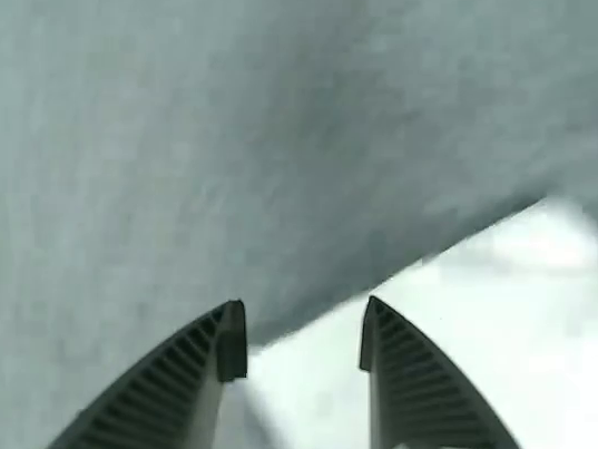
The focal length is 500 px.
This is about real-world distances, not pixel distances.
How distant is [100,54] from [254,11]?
0.08 meters

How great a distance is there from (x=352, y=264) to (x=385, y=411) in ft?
0.50

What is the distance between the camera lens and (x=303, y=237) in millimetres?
244

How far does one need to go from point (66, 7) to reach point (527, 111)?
24.2cm

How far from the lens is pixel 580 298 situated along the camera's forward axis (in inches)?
9.33

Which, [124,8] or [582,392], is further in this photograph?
[124,8]

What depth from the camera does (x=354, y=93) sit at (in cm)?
25.2

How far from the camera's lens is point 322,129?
250 millimetres

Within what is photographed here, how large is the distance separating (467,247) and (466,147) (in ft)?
0.16

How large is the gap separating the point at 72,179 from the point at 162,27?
91mm

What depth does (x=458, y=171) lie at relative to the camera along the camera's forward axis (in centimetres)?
24.5

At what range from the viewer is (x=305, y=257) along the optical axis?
243mm

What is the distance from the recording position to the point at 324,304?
240 millimetres

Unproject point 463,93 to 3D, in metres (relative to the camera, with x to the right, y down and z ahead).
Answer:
(0.080, -0.064, 0.250)

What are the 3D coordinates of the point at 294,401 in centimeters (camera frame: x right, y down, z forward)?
(-0.2, 8.3, 23.6)

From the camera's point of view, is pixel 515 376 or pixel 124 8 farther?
pixel 124 8

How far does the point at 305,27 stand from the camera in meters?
0.26

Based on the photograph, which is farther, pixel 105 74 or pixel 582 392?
pixel 105 74

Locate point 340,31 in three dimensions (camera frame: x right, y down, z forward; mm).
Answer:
(21, -97, 256)

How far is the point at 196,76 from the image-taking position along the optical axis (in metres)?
0.26

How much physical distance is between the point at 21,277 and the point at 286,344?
0.449ft
